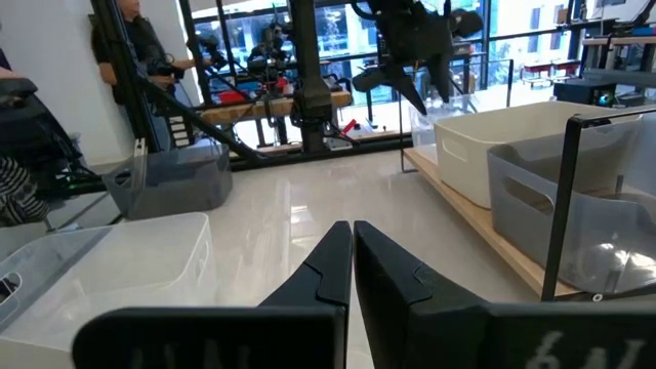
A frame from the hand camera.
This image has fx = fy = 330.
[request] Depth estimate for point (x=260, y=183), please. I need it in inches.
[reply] 27.4 inches
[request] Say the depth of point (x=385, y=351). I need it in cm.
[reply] 7.6 centimeters
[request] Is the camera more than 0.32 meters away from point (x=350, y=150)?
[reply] Yes
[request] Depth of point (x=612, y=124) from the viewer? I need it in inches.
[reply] 8.3 inches
